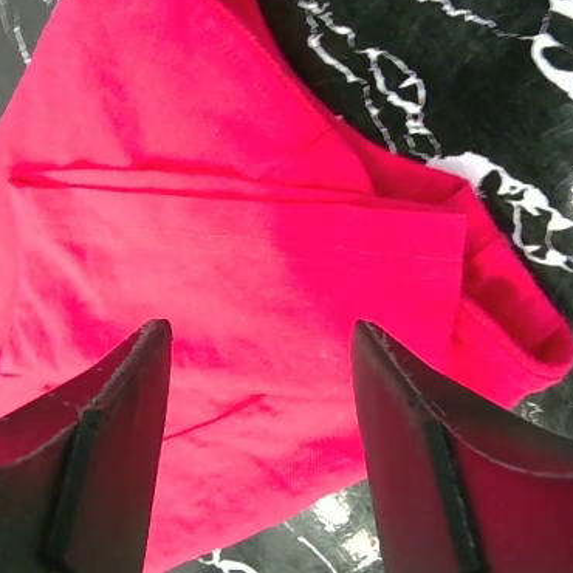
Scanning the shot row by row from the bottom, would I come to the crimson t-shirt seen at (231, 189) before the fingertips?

No.

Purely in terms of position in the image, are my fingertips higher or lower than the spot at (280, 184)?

The fingertips are lower in the image.

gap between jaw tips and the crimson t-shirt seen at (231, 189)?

The crimson t-shirt seen at (231, 189) sits 8.8 cm from the gripper's fingertips.

